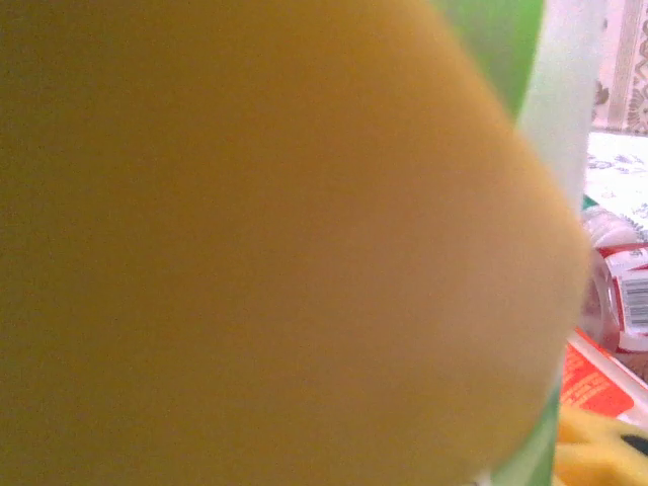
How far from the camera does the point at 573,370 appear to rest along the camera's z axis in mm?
208

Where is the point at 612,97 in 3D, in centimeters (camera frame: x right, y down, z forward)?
(32.0, -16.3, 43.8)

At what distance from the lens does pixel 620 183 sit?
371mm

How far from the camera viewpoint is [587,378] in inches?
7.95

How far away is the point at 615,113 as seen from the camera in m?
0.448

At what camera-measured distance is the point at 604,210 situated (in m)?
0.302

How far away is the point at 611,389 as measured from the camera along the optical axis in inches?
7.66

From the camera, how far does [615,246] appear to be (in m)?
0.240

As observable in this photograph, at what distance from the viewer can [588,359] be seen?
8.24 inches

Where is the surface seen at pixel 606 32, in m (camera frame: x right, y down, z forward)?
(0.289, -0.217, 0.404)

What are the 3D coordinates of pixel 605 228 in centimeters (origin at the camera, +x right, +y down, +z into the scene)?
(20.6, -1.1, 28.8)

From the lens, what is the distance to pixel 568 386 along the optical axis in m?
0.203
